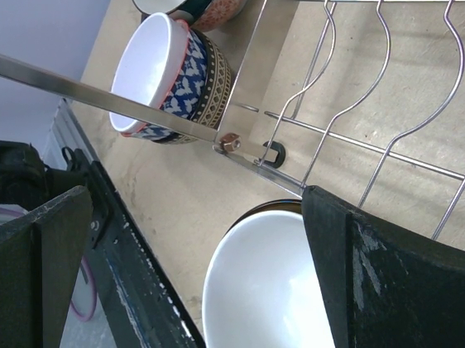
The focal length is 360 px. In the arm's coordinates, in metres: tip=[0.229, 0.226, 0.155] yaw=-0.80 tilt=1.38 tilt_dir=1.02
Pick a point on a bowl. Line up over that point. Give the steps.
Bowl: at (262, 308)
Where the gripper would land: (369, 227)
Offset right in the picture: about -0.062 m
Offset up in the picture: about -0.049 m
Picture right, in the arm's axes = (cos(yaw), sin(yaw)) = (cos(-0.80), sin(-0.80)) = (0.697, -0.717)
Picture up, in the arm's axes = (-sin(yaw), cos(yaw)) = (0.717, 0.697)
Move = offset right * picture right + offset up * picture up = -0.062 * (0.697, -0.717) + (-0.049) * (0.717, 0.697) = (-0.078, 0.010) m
Goal = tip + move = (0.229, 0.226) + (-0.078, 0.010) = (0.151, 0.236) m
Length of the move = sqrt((-0.078)^2 + 0.010^2) = 0.079 m
Lined up before moving (within 0.02 m)? 0.079 >= 0.02, so no
